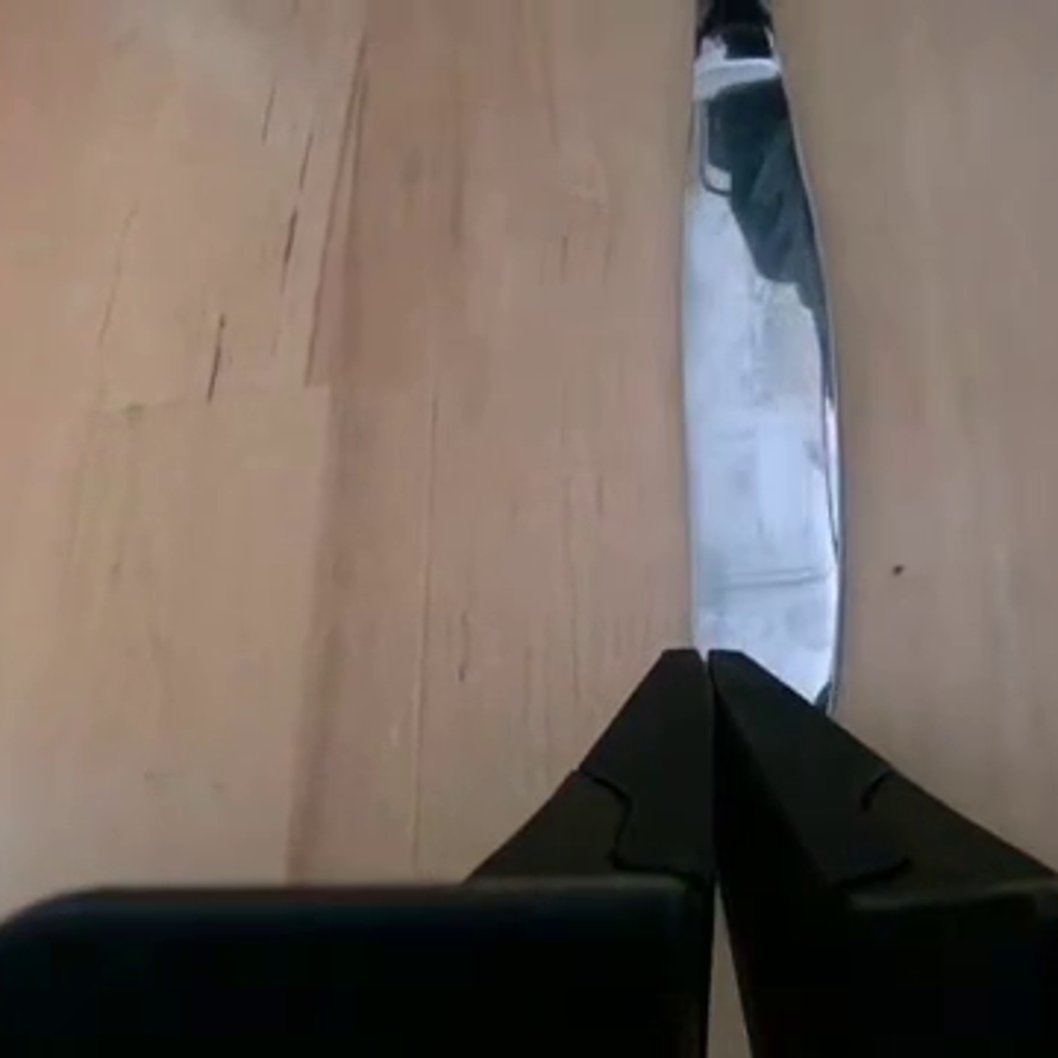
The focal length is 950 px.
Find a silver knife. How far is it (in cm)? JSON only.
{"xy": [753, 310], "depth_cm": 13.1}
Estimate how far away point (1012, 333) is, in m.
0.133
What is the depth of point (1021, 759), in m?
0.117
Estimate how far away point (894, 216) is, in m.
0.140
